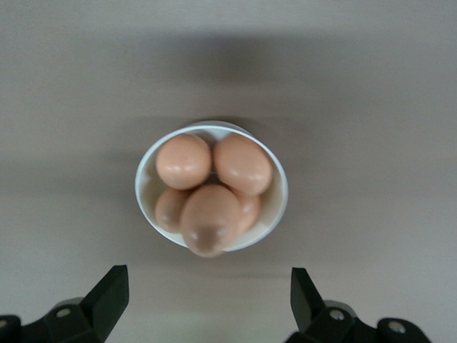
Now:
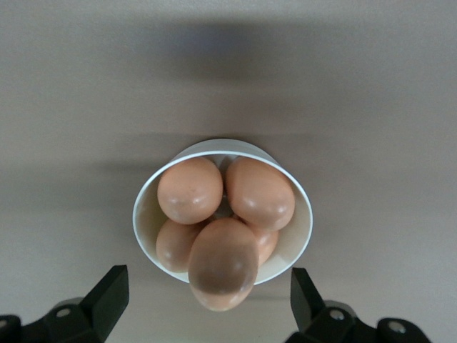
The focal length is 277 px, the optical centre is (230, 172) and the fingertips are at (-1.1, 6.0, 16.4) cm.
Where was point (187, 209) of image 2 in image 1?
[181, 174]
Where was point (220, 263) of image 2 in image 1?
[206, 218]
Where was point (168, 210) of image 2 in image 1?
[166, 177]
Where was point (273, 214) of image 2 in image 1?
[251, 180]
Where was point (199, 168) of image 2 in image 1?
[192, 142]
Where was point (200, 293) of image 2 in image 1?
[190, 244]
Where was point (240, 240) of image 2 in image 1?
[223, 200]
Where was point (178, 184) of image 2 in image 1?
[174, 154]
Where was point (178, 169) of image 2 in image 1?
[174, 142]
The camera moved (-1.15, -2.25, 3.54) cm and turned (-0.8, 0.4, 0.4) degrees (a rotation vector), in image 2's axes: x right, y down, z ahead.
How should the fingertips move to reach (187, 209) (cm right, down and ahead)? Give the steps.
In image 1: (181, 174)
Lens distortion: small
Corrected for the turn = (181, 174) rotated by (0.8, -0.4, -0.4) degrees = (179, 170)
Disparity in y = 170 - 209 = -39 px
Pixels from centre = 170 - 172 = -2 px
Depth = (focal length × move down - pixels from centre × move ahead) / disparity = (277 × (-2.25) - (-2) × 3.54) / (-39) = (-623.25 - (-7.08)) / (-39) = -616.17 / (-39) = 15.8 cm
Right of the camera = (x - centre x) × depth / focal length = (187 - 230) × 15.8 / 277 = -2.5 cm
Down from the camera = (y - centre y) × depth / focal length = (209 - 172) × 15.8 / 277 = 2.1 cm
From the fingertips = (right, down, depth) - fingertips = (-2.5, 2.1, 15.8) - (-1.1, 6.0, 16.4) = (-1.4, -3.9, -0.6) cm
Is that point where the fingertips would close? no
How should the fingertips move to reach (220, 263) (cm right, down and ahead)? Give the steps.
In image 1: (206, 218)
Lens distortion: small
Corrected for the turn = (206, 218) rotated by (0.8, -0.4, -0.4) degrees = (204, 214)
Disparity in y = 214 - 263 = -49 px
Pixels from centre = 214 - 172 = 42 px
Depth = (focal length × move down - pixels from centre × move ahead) / disparity = (277 × (-2.25) - 42 × 3.54) / (-49) = (-623.25 - 148.68) / (-49) = -771.93 / (-49) = 15.8 cm
Right of the camera = (x - centre x) × depth / focal length = (220 - 230) × 15.8 / 277 = -0.6 cm
Down from the camera = (y - centre y) × depth / focal length = (263 - 172) × 15.8 / 277 = 5.2 cm
From the fingertips = (right, down, depth) - fingertips = (-0.6, 5.2, 15.8) - (-1.1, 6.0, 16.4) = (0.5, -0.8, -0.6) cm
Is that point where the fingertips would close? yes
